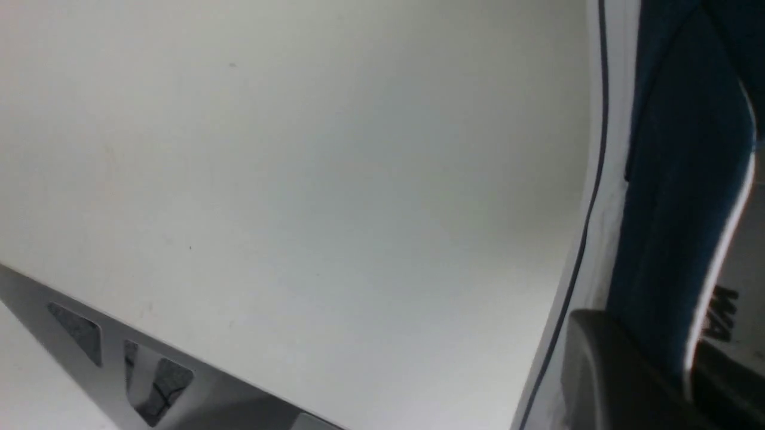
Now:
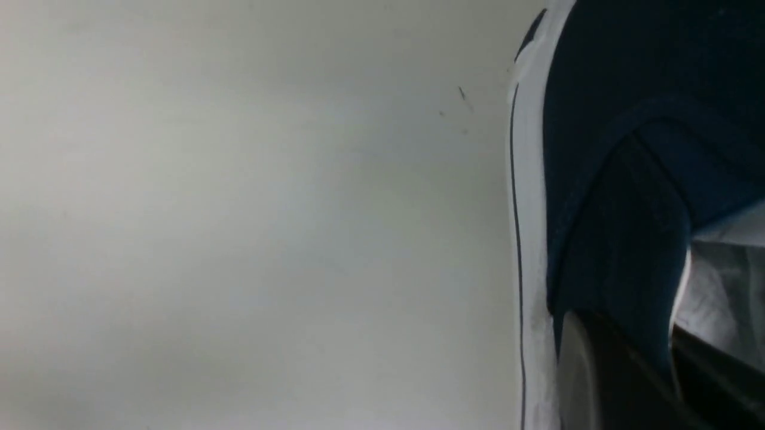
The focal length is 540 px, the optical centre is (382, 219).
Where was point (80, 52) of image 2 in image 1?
out of view
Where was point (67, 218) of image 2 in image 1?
out of view
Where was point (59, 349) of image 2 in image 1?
out of view
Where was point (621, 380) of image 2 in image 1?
on the gripper
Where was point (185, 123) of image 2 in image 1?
out of view
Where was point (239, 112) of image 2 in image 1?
out of view
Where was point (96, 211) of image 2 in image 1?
out of view
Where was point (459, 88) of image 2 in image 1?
out of view
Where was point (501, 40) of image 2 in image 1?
out of view
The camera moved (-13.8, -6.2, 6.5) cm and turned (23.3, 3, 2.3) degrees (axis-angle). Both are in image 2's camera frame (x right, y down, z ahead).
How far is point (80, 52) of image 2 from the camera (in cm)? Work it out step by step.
In image 1: out of view, so can't triangulate
Depth: about 31.6 cm
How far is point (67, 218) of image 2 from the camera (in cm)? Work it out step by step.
In image 1: out of view, so can't triangulate
Depth: about 28.7 cm
